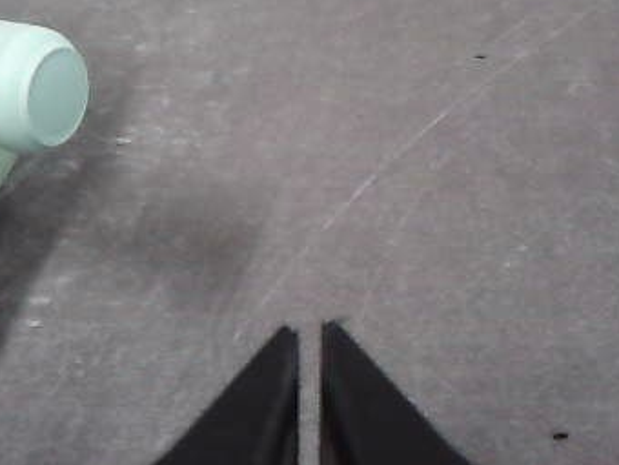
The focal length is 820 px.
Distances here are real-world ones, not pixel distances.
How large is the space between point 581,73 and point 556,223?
129 millimetres

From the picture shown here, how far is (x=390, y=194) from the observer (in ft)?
1.126

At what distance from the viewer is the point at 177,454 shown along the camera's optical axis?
8.7 cm

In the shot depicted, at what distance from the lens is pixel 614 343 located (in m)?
0.279

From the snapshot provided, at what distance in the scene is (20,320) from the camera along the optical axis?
289 millimetres

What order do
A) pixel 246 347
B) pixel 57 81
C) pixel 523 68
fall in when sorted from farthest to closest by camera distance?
pixel 523 68 > pixel 246 347 > pixel 57 81

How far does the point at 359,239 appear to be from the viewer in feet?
1.055

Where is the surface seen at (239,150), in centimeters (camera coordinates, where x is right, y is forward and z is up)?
(-3.2, 37.0, 3.7)

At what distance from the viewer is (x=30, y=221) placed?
0.332m

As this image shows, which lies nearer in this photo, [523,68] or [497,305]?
[497,305]

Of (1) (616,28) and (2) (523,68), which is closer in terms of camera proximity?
(2) (523,68)

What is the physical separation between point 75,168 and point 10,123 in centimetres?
17.4

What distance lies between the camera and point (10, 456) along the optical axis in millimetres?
248

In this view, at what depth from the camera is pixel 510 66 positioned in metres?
0.429

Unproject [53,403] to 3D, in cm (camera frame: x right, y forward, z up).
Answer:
(-8.0, 26.2, -5.3)

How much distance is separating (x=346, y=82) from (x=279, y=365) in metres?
0.323

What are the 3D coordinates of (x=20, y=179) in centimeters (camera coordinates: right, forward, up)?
(-12.4, 35.4, 2.3)

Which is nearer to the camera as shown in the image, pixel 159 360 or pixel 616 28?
pixel 159 360

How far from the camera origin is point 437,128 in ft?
1.252

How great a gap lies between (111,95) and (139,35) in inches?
2.67

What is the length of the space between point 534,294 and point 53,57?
0.611ft

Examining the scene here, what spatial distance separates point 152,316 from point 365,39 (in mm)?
232

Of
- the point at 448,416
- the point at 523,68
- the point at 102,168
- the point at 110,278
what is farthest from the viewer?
the point at 523,68
